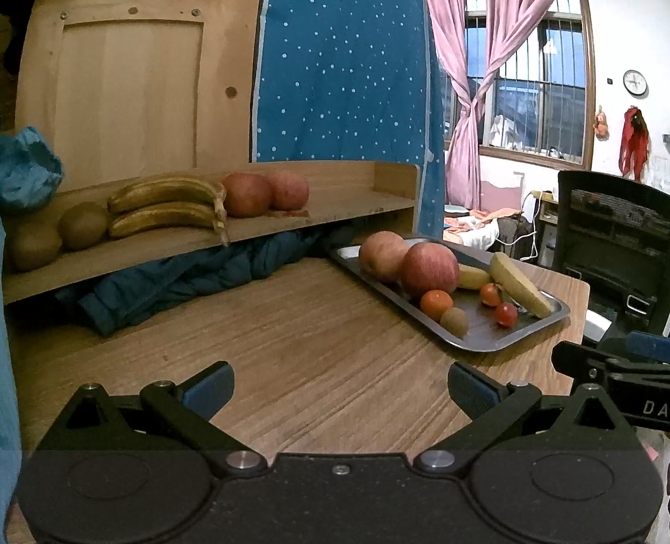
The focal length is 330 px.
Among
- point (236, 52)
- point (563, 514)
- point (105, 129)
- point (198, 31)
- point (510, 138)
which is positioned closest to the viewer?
point (563, 514)

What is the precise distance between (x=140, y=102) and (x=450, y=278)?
0.443 meters

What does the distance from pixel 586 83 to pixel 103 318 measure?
113.22 inches

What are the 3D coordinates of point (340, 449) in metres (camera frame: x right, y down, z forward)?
(0.003, 0.104, 0.175)

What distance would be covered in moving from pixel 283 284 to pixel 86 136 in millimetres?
328

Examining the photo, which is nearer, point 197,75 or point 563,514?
point 563,514

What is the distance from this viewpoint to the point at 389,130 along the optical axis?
66.6cm

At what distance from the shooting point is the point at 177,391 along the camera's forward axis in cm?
9.3

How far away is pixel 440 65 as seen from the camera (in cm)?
242.1

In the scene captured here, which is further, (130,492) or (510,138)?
(510,138)

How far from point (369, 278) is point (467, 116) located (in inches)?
105.39

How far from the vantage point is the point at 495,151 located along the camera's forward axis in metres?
2.355

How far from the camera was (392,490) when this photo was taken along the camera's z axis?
0.160 feet

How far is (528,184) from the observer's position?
2.206 meters

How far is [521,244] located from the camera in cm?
205.0

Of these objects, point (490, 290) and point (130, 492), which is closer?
point (130, 492)

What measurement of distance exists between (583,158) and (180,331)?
2674 mm

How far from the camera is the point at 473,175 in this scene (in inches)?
98.13

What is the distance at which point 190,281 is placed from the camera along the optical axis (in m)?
0.342

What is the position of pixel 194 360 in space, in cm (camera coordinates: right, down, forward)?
(-11.6, 7.2, 24.7)

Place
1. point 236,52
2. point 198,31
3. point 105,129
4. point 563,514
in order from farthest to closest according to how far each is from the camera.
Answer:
point 236,52, point 198,31, point 105,129, point 563,514

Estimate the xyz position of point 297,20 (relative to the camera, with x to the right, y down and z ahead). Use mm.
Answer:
(-65, -428, 439)

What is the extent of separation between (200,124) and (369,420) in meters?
0.426
